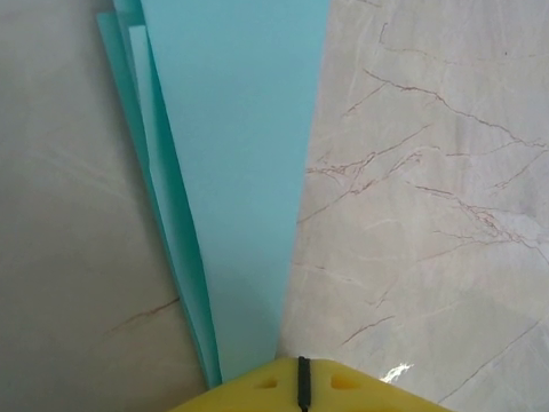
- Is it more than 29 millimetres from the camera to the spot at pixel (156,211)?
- Yep.
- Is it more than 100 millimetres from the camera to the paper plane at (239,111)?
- Nope.
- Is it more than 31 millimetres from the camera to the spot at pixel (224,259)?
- Yep.
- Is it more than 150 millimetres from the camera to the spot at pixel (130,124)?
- Nope.
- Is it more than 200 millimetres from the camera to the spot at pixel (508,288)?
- Nope.
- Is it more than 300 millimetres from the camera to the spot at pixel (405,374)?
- Nope.
